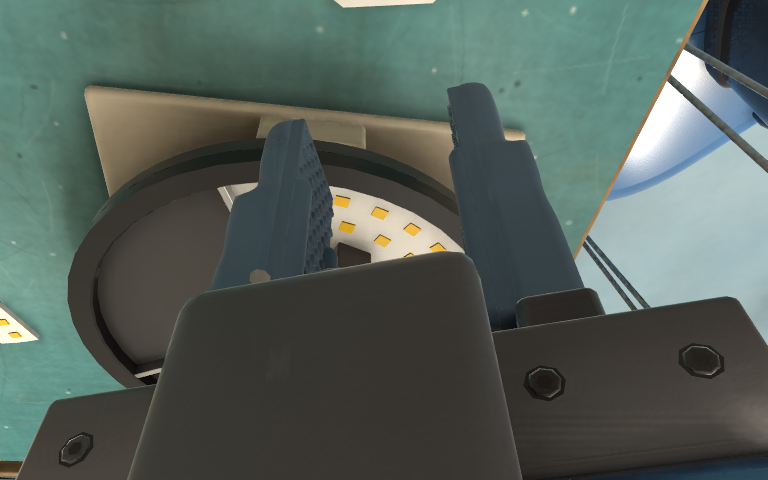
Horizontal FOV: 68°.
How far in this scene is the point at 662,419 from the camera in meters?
0.062

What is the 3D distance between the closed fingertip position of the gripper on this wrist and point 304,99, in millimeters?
76

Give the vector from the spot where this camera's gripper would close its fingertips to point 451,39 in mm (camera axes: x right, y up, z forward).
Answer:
(24, 46, 49)

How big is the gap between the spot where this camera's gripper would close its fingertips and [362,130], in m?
0.064

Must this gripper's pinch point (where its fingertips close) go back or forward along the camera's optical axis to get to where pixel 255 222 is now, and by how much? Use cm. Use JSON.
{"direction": "back", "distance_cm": 3.8}

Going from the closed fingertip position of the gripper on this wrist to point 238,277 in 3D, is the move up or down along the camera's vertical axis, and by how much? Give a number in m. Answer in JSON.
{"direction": "down", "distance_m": 0.033}

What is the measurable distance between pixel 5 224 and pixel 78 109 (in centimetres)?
7.9

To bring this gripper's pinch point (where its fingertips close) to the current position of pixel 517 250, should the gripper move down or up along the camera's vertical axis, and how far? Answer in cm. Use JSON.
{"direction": "down", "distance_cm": 2.7}

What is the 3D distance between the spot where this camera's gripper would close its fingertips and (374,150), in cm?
7.4

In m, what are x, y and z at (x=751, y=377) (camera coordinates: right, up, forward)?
(0.040, -0.015, 0.063)

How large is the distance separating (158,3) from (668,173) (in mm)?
932

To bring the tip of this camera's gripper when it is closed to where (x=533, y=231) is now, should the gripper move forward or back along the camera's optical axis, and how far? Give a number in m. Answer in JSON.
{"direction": "back", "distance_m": 0.057}

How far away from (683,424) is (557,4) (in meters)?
0.172

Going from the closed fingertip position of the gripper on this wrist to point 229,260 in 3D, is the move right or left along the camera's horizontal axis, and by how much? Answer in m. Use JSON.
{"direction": "left", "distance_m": 0.031}

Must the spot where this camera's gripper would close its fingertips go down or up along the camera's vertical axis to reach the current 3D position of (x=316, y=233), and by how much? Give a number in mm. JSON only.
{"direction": "down", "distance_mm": 24}

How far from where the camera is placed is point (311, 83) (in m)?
0.215

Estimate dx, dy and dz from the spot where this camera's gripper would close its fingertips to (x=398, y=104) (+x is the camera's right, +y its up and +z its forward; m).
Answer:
(0.005, 0.027, 0.066)

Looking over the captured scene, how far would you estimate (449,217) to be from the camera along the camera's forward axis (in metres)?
0.201

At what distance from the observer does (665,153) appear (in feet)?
3.006

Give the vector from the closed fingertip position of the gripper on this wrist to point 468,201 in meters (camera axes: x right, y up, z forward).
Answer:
(0.016, -0.018, -0.045)
